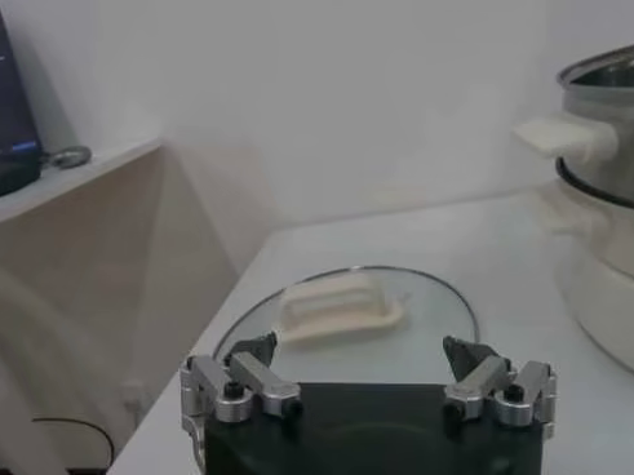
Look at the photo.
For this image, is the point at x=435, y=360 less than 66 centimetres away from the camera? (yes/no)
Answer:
Yes
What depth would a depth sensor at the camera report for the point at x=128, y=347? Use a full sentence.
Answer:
Measured from the camera, the point at x=128, y=347 is 103.6 centimetres away.
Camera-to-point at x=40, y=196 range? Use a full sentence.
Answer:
In this image, the depth of the point at x=40, y=196 is roughly 54.3 centimetres.
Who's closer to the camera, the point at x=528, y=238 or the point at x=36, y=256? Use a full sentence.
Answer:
Comparing how far the point at x=528, y=238 and the point at x=36, y=256 are from the camera, the nearer is the point at x=528, y=238.
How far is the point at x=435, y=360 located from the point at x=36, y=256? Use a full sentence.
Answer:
The real-world distance between the point at x=435, y=360 and the point at x=36, y=256 is approximately 93.7 centimetres.
